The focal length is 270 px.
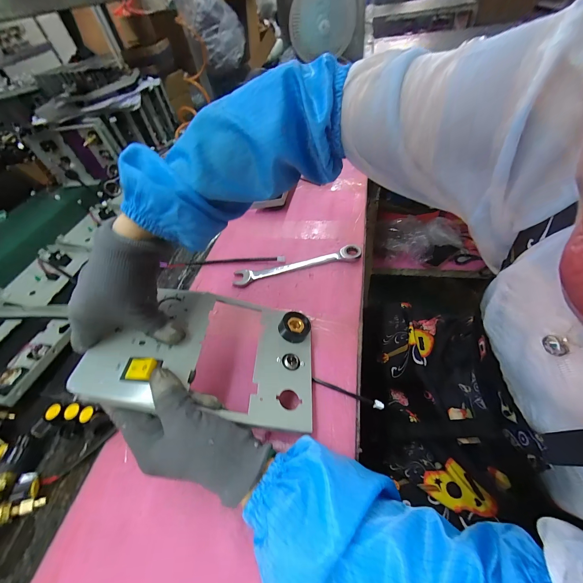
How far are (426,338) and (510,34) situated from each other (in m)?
0.448

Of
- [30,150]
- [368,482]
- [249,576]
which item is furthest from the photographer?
[30,150]

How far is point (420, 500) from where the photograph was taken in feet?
1.197

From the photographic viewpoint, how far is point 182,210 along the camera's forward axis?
218mm

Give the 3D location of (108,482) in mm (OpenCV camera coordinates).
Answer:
(-199, 208, 291)

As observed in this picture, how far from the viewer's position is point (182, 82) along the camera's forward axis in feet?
2.943

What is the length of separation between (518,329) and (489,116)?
0.521 feet

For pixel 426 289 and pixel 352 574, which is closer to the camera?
pixel 352 574

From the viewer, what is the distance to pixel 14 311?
1.468 ft

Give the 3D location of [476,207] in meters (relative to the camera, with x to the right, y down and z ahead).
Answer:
(0.166, -0.076, 0.241)

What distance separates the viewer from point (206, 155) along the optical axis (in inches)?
9.08

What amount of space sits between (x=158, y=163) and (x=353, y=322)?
292mm

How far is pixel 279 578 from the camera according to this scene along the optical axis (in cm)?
17.7

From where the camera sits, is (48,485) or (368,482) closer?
(368,482)

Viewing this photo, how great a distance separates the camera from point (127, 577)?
243 millimetres

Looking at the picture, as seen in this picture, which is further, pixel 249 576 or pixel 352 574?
pixel 249 576

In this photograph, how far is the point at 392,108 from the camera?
217 mm

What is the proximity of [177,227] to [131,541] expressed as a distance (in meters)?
0.305

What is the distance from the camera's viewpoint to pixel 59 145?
0.692 meters

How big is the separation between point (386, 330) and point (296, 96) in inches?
18.07

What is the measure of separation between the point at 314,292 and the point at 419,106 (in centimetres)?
26.6

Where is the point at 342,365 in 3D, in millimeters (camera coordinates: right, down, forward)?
(65, 94, 340)

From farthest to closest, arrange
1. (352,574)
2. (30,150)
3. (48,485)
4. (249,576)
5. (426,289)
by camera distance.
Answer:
(426,289) > (30,150) > (48,485) > (249,576) > (352,574)
